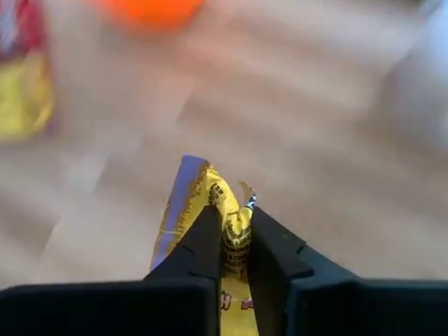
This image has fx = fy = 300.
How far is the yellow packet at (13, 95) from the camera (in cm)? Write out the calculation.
True size ≈ 8.1 cm
Endpoints: (10, 61), (17, 141)
Apparent size = √((17 - 10)² + (141 - 61)²) = 80 px
Distance from the camera = focal length × true size / apparent size = 300 × 8.1 / 80 = 30.4 cm
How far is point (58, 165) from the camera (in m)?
0.290
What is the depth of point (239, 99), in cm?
27.2
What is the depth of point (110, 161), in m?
0.283
